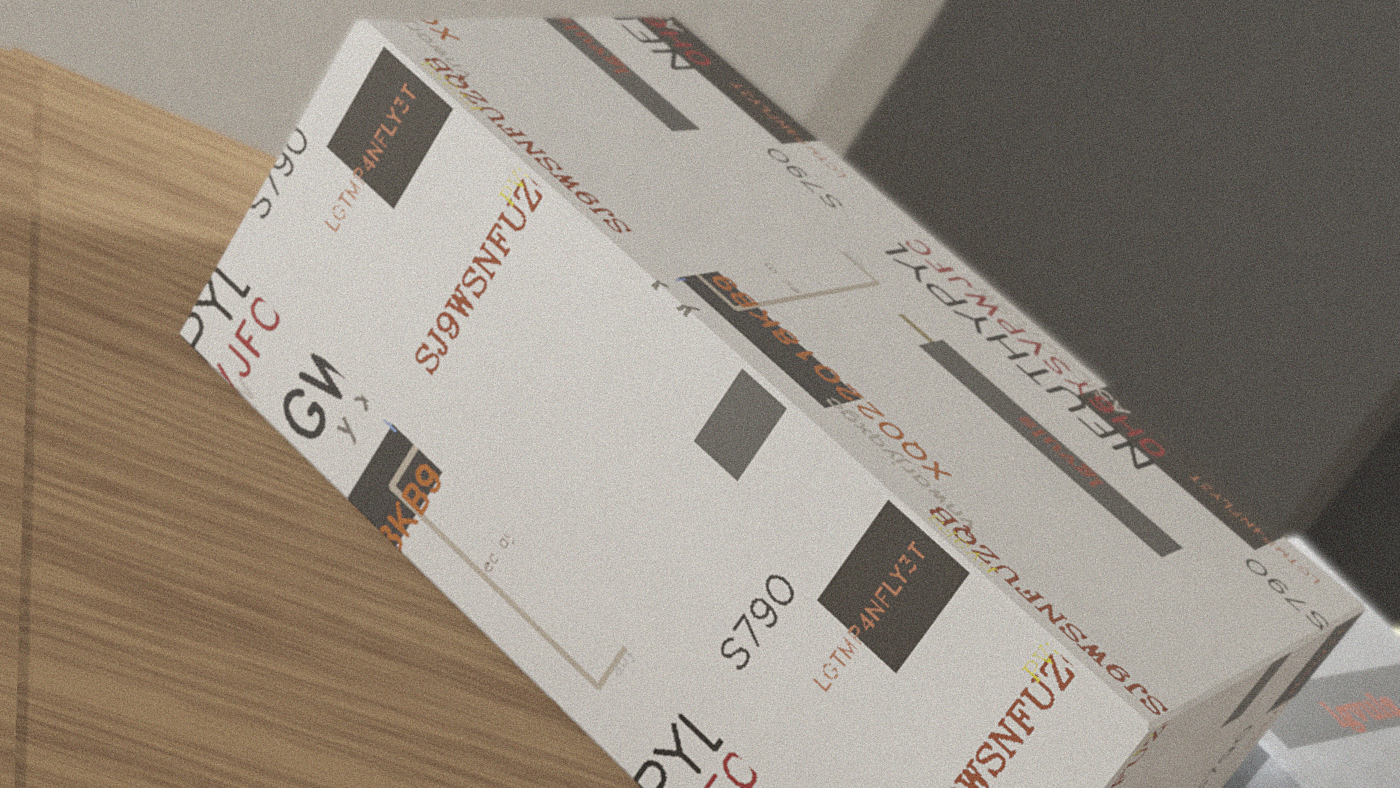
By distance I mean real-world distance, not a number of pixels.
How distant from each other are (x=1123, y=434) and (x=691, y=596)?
8.8 centimetres

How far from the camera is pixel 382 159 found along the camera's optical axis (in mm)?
452

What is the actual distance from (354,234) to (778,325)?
68 millimetres

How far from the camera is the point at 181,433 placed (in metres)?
0.454

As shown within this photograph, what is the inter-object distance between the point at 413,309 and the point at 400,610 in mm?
46

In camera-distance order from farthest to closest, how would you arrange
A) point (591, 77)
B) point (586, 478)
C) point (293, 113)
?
point (293, 113), point (591, 77), point (586, 478)

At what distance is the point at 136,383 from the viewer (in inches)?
18.04

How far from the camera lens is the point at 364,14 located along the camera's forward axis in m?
3.266

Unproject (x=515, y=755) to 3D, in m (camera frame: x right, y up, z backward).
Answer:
(-0.027, -0.052, -0.431)

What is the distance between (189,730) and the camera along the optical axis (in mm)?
395

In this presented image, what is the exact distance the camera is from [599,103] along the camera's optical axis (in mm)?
476

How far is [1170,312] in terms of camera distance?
2306 mm

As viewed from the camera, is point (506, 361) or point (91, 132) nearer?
point (506, 361)

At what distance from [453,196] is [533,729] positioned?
80mm

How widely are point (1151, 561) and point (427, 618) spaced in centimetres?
10.9

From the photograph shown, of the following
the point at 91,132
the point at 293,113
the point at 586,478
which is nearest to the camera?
the point at 586,478

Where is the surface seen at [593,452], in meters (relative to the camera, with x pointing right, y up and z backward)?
(-0.016, -0.009, -0.439)

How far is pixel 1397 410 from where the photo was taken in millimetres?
2349

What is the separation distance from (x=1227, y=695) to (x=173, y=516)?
155 millimetres

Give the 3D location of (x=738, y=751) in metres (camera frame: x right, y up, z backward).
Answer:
(0.006, -0.052, -0.432)

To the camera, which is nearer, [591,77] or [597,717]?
[597,717]

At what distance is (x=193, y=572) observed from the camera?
1.394 ft
